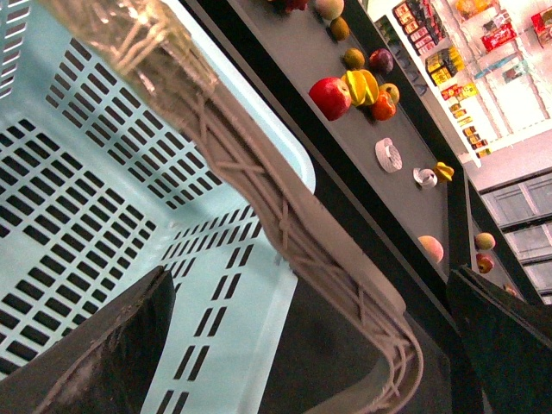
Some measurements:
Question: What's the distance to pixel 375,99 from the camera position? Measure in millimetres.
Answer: 1012mm

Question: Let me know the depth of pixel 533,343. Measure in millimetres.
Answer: 73mm

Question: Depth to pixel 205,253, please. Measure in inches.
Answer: 13in

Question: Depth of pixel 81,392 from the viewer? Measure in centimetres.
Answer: 6cm

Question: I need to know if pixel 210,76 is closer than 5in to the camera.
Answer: yes

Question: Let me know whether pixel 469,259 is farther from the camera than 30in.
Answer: yes

